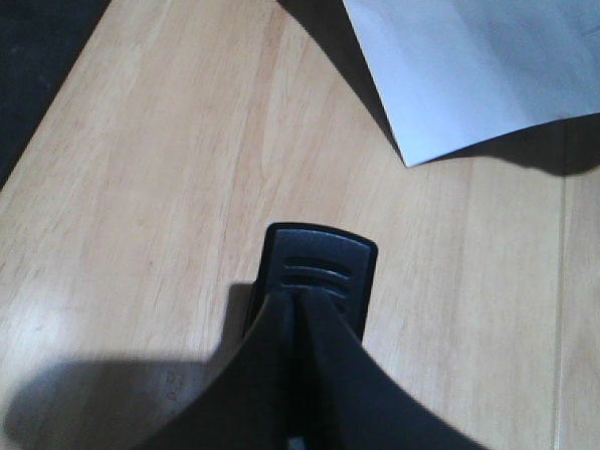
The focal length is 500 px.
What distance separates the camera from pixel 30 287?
0.20 metres

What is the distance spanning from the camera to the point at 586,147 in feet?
0.84

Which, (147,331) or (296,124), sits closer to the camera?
(147,331)

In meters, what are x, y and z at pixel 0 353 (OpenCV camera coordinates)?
(-0.114, 0.049, 0.193)

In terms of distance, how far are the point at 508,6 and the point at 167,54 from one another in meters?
0.16

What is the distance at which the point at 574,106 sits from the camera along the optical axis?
22.3 centimetres

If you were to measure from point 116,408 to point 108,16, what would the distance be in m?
0.19

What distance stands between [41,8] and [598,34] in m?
0.25

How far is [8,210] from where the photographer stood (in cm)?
21.3

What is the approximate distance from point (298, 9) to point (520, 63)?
11.7 cm

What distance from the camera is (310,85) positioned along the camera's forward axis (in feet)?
0.83

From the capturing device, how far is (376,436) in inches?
2.56

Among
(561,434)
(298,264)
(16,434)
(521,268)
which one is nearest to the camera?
(298,264)

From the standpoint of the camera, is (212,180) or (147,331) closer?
(147,331)

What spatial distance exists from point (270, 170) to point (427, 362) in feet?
0.35

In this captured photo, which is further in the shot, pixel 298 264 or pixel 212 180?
pixel 212 180

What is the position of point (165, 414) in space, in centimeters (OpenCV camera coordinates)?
(-5.1, 7.1, 19.3)

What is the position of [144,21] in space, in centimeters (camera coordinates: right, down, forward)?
(-8.0, -10.5, 25.3)

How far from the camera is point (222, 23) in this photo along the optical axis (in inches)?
10.21

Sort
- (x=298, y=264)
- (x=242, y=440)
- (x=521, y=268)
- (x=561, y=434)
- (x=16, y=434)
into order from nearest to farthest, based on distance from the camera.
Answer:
(x=242, y=440) → (x=298, y=264) → (x=16, y=434) → (x=561, y=434) → (x=521, y=268)

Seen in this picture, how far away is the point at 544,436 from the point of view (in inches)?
8.15

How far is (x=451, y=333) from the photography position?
0.22m

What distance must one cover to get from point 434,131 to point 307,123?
0.06 meters
